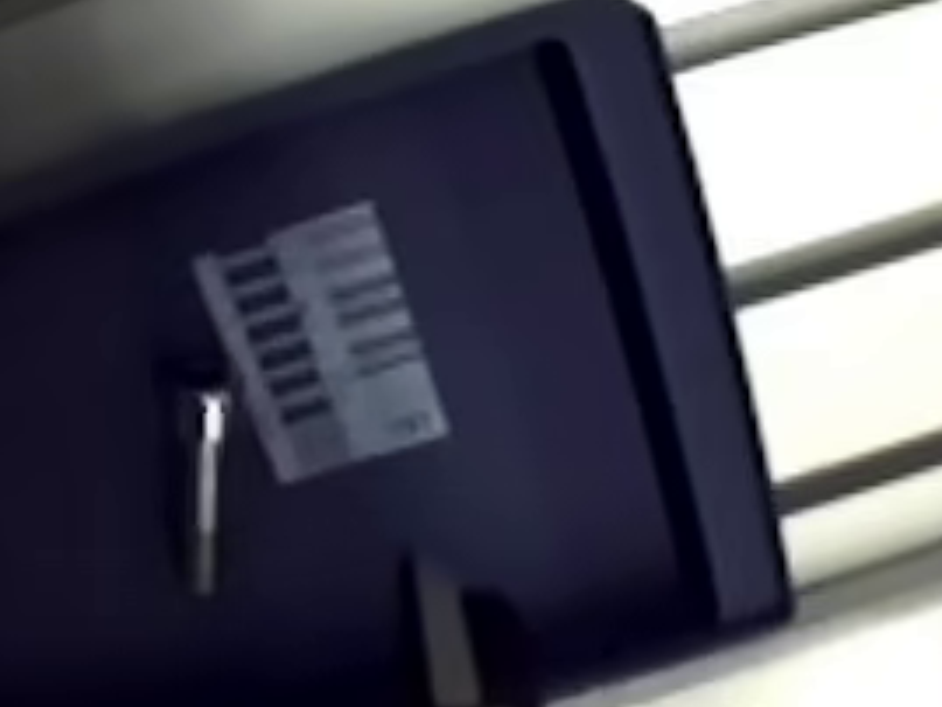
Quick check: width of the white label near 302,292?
3.5 cm, roughly.
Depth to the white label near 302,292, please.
It's 25.4 cm away.
